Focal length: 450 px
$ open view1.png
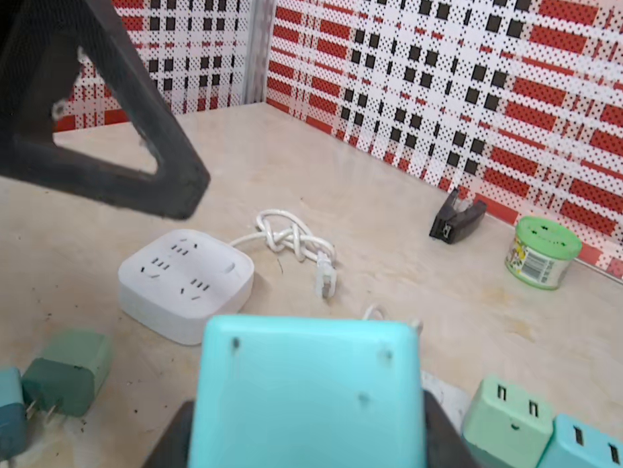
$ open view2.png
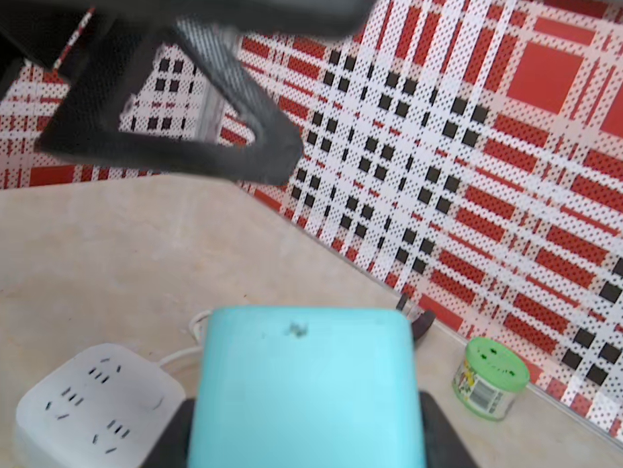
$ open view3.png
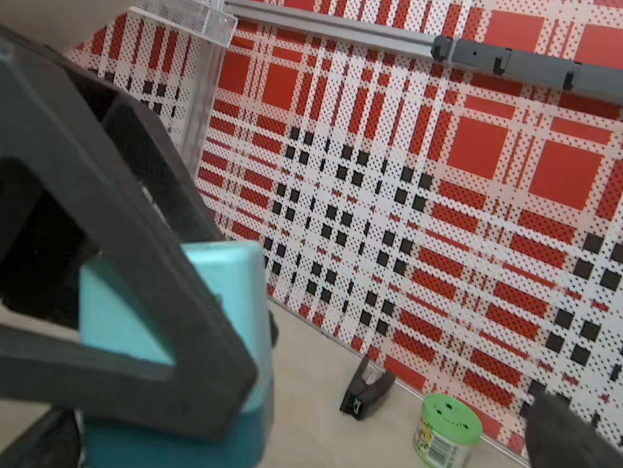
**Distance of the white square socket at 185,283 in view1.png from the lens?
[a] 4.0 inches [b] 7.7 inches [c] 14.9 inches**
c

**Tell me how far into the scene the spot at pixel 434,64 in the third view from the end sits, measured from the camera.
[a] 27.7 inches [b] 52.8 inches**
a

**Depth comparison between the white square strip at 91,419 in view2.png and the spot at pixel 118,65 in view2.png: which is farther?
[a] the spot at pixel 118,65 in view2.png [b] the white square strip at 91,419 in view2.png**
b

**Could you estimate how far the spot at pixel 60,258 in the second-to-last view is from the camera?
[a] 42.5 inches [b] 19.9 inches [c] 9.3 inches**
b

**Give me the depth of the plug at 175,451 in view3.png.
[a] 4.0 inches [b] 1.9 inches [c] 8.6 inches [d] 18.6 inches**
a

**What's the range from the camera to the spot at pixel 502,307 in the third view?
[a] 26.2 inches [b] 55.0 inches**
a

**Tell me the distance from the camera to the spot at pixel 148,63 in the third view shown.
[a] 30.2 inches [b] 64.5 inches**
a

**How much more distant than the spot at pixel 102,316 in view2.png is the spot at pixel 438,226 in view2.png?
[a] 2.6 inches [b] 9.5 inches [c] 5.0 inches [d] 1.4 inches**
b

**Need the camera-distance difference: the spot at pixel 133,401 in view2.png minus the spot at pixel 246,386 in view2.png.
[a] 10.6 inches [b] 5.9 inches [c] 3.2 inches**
a

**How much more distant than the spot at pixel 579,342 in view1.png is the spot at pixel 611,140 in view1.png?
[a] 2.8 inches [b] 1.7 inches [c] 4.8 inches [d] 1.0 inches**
c

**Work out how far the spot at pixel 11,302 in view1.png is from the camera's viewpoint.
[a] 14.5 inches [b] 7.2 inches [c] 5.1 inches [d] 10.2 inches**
a

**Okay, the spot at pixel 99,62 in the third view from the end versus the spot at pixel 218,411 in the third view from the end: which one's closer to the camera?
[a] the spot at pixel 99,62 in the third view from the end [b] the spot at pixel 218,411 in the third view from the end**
b

